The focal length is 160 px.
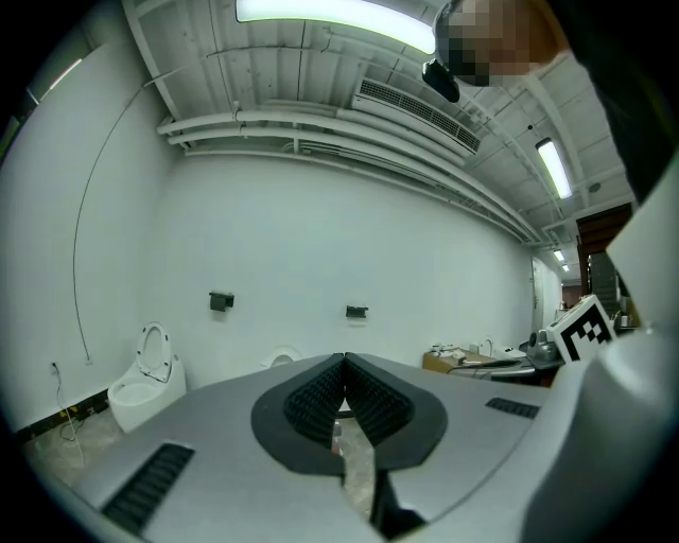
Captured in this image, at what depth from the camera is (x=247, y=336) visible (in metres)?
1.16

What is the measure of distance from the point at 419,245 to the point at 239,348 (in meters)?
1.99

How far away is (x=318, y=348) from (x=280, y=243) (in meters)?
0.95

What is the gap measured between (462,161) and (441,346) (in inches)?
77.92

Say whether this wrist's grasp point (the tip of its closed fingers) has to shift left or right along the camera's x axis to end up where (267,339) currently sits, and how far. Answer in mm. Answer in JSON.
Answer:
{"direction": "left", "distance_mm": 613}

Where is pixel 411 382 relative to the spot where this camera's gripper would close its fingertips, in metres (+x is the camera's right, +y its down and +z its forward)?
(0.027, 0.003, -0.040)

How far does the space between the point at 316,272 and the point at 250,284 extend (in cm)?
55.9

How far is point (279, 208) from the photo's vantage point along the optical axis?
1.34 m

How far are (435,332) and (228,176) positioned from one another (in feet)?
8.86

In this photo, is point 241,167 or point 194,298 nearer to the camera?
point 194,298

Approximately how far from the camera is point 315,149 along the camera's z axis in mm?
1380

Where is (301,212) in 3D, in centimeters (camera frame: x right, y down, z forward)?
(-36.5, -55.3, 138.5)

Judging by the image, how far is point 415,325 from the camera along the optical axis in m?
1.51

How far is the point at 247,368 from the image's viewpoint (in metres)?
1.12

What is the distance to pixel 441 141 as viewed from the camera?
1.15 meters

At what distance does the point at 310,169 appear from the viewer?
4.797 feet

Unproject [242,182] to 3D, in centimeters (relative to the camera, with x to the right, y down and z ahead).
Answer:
(-96.1, -87.6, 128.8)

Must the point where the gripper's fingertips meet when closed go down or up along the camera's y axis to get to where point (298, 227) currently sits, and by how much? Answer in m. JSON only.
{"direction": "up", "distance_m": 0.459}

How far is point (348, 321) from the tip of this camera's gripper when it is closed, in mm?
1306

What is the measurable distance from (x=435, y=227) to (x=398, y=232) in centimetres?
56.9

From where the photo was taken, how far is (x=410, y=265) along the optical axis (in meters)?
1.57

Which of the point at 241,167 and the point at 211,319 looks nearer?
the point at 211,319

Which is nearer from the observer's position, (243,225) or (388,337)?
(243,225)

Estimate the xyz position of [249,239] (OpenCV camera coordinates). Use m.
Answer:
(-0.790, -0.294, 1.254)

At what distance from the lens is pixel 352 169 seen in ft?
4.84
